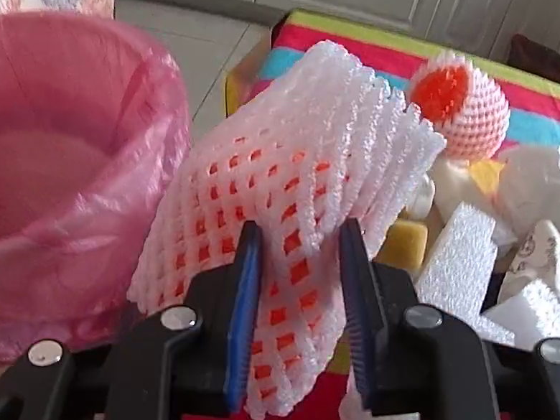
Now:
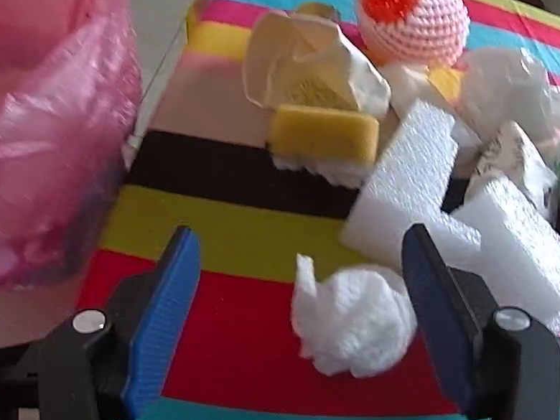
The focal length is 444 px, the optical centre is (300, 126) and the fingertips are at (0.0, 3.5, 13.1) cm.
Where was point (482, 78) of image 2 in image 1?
[520, 176]
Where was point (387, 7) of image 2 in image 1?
[434, 105]
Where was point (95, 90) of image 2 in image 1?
[160, 188]
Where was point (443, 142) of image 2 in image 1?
[484, 247]
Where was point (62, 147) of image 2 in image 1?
[125, 241]
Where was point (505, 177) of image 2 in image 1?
[539, 279]
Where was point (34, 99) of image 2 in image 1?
[103, 199]
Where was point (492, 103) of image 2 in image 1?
[529, 202]
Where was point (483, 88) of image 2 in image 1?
[521, 186]
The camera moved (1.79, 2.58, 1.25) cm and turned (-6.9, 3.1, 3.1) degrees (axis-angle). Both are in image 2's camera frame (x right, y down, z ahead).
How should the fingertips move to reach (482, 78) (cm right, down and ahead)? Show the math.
Same point in image 1: (520, 176)
Lens distortion: too large to triangulate
Depth by eye ≈ 28.8 cm
Right of the camera ≈ 12.6 cm
Down from the camera ≈ -3.3 cm
From the fingertips = (right, down, depth) - fingertips = (12.6, -3.3, 28.8) - (0.0, 3.5, 13.1) = (12.6, -6.8, 15.7) cm
Would the fingertips close on that exact spot? no
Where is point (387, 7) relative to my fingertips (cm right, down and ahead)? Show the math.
Same point in image 1: (434, 105)
Lens distortion: too large to triangulate
Depth by eye ≈ 30.0 cm
Right of the camera ≈ 6.1 cm
Down from the camera ≈ -8.4 cm
From the fingertips = (right, down, depth) - fingertips = (6.1, -8.4, 30.0) - (0.0, 3.5, 13.1) = (6.1, -11.9, 16.9) cm
Would the fingertips close on that exact spot? no
